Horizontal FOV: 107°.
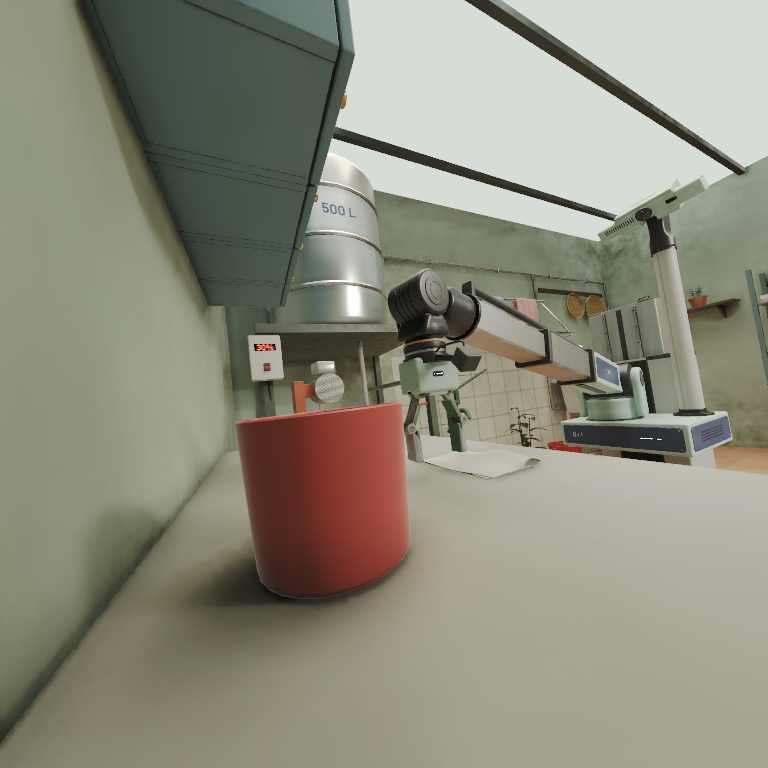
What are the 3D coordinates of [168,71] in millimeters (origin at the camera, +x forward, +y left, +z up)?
(301, 231, 335)

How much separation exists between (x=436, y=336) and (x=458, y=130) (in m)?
2.274

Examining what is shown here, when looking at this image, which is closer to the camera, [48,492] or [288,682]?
[288,682]

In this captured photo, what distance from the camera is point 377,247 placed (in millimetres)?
1543

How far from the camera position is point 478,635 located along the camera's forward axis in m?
0.131

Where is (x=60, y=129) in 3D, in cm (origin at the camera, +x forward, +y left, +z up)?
(20.2, 23.2, 18.3)

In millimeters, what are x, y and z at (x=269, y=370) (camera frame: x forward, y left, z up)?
(1123, 458, 54)

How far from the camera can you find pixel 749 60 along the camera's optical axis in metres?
1.669

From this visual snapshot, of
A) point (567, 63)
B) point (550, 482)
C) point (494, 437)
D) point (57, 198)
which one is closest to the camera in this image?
point (57, 198)

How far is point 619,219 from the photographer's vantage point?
0.937m

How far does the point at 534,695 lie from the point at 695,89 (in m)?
3.315

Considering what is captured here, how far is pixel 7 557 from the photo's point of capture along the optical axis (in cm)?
13.0

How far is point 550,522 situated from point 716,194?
4.475 m

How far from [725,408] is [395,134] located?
13.010 ft

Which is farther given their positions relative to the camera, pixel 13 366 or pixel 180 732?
pixel 13 366

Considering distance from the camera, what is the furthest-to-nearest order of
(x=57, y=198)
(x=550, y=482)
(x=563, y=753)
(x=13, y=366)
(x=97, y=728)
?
(x=550, y=482) > (x=57, y=198) > (x=13, y=366) > (x=97, y=728) > (x=563, y=753)

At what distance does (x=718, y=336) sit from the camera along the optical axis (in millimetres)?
2819

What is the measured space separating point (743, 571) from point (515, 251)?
3.428 metres

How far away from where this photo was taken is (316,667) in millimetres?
125

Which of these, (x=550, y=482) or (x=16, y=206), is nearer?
(x=16, y=206)

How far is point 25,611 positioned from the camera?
0.137 meters

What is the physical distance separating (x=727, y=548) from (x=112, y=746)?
0.318 m

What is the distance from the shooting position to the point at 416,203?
2.496m
